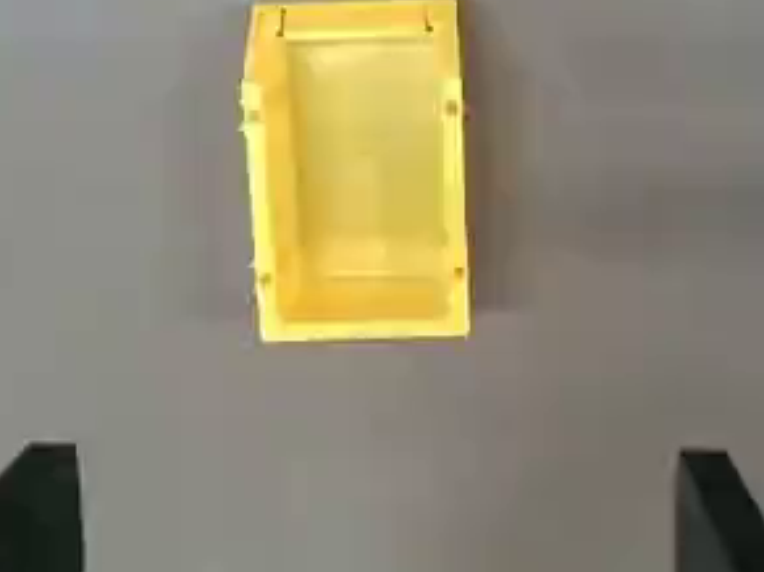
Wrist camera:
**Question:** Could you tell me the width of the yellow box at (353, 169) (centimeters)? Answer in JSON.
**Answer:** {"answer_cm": 11}

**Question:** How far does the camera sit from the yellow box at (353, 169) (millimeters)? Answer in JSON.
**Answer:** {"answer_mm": 607}

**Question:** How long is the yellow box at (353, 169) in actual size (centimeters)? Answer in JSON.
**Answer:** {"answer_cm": 19}

